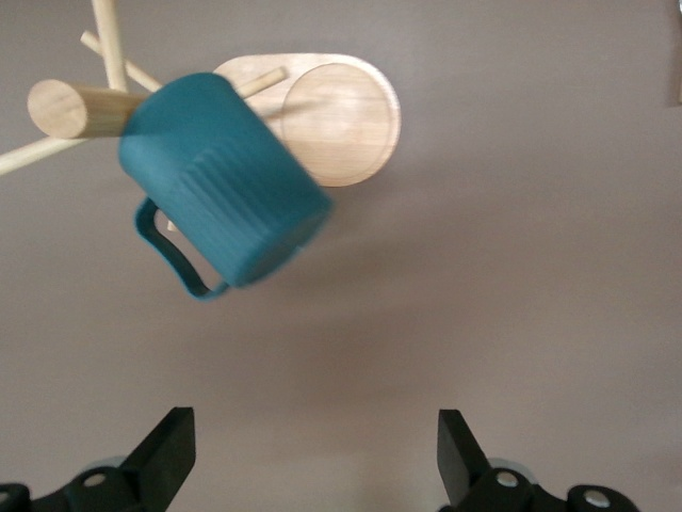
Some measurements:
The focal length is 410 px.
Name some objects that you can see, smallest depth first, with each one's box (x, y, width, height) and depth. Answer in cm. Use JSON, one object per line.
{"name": "teal mug", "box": [118, 73, 213, 227], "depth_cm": 20.4}
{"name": "wooden mug rack", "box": [0, 0, 401, 187], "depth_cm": 44.8}

